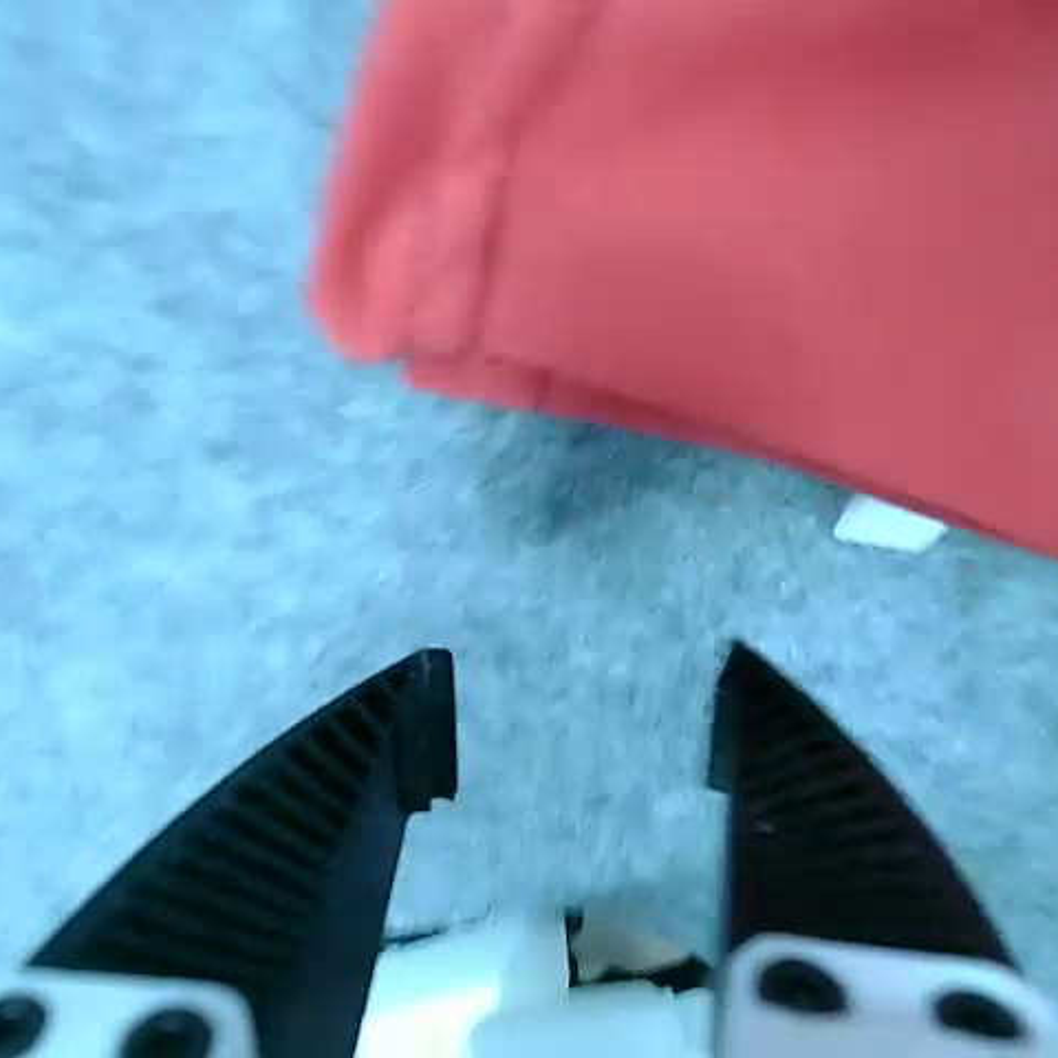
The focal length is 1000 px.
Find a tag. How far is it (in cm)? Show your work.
Pixel: (889, 523)
Edge pixels: (840, 515), (940, 535)
Size in the image = √((940 − 840)² + (535 − 515)²) = 102 px
Physical size ≈ 1.7 cm
Depth = focal length × physical size ÷ size in the image = 1000 × 1.7 ÷ 102 = 16.7 cm
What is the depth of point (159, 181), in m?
0.12
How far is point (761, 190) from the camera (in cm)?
12.5
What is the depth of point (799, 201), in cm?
12.5
